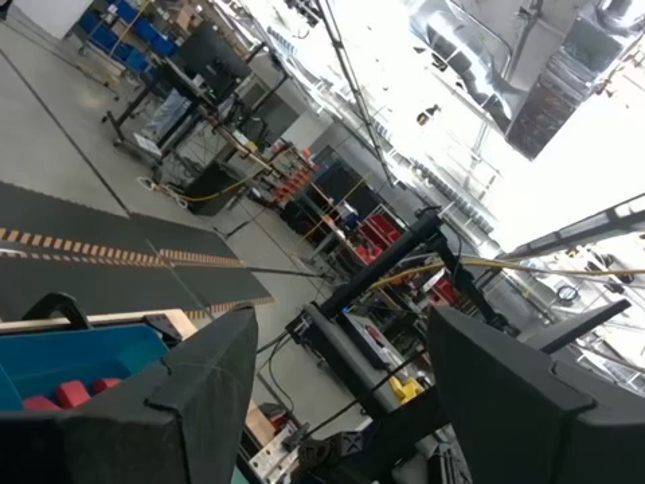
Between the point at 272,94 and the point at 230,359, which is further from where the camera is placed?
the point at 272,94

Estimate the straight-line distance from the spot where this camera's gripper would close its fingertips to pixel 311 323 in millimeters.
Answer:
1044

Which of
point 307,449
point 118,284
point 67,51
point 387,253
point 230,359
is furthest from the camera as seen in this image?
point 67,51

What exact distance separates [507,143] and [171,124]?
3304 mm

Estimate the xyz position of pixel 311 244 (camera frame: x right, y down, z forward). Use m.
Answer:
(-0.161, 0.028, 5.847)

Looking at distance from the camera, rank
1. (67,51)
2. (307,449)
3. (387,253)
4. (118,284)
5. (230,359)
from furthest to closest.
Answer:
(67,51)
(118,284)
(387,253)
(307,449)
(230,359)

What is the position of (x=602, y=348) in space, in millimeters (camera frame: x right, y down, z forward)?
(2999, 1147, 4738)

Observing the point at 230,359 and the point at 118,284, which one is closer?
the point at 230,359

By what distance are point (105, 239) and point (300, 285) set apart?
9.013ft

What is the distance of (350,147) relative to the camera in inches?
214.21

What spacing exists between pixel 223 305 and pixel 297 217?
279.2 cm

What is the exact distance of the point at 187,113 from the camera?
440.0cm

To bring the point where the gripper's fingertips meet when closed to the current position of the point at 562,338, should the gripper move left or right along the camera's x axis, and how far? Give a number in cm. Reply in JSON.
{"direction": "right", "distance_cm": 45.6}

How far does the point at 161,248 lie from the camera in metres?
3.143

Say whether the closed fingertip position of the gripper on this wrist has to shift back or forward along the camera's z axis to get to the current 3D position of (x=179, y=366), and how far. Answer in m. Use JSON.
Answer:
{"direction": "back", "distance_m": 0.040}

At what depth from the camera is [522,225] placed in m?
5.028

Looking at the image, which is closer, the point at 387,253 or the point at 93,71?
the point at 387,253

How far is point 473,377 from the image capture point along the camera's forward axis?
0.084 m

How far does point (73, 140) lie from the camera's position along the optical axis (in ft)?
11.160

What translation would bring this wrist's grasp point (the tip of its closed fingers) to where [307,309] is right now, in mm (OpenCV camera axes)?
(-48, 158, 1032)

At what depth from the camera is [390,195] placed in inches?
214.91

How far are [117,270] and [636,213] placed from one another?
9.908 feet

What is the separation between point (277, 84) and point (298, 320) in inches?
187.21

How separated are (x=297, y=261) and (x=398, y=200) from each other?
1.479 m

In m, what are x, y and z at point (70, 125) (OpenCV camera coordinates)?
(-2.123, -0.979, 3.559)

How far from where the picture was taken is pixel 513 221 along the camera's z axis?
16.507 feet

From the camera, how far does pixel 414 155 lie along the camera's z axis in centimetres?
535.1
